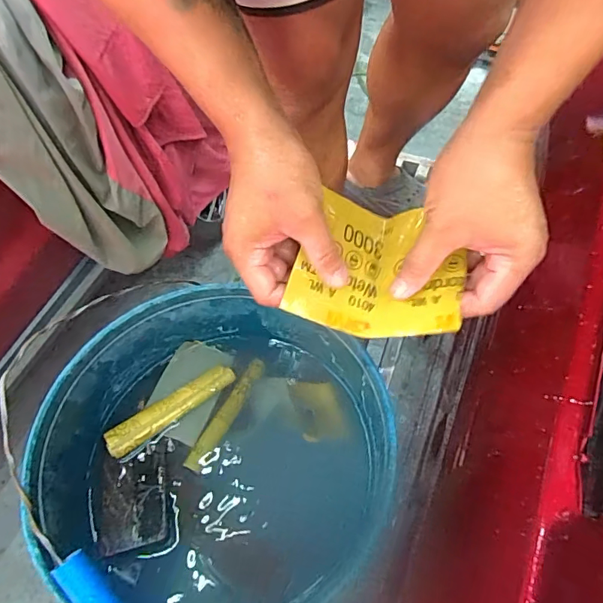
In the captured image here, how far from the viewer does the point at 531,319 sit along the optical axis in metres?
0.426

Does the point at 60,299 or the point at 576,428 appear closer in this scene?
the point at 576,428

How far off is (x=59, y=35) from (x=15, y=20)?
0.266 feet

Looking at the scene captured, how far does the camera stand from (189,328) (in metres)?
0.504

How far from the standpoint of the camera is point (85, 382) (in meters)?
0.442

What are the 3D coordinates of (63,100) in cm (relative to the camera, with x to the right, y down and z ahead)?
(-47.5, -40.1, 90.9)

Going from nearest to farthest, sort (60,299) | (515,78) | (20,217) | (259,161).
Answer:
(515,78), (259,161), (20,217), (60,299)

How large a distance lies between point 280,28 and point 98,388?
37.6 cm

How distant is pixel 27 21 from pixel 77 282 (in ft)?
1.972

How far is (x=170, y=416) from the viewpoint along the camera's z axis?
0.483 meters

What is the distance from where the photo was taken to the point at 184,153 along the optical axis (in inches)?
50.95

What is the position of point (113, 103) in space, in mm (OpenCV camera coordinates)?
(-409, -429, 989)

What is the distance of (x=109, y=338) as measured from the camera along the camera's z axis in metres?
0.446

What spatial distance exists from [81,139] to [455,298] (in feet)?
3.095

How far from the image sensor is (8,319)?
1.030 m

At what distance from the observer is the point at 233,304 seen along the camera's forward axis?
0.476 m

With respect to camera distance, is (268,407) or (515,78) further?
(268,407)

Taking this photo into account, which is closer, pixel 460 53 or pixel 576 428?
pixel 576 428

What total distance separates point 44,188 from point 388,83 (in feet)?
2.462

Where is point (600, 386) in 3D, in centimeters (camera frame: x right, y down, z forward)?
(21.9, 6.2, 33.3)

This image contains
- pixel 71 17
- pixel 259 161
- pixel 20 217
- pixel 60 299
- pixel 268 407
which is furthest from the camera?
pixel 60 299

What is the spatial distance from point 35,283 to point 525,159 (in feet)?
3.612

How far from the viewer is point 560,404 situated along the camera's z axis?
344 millimetres
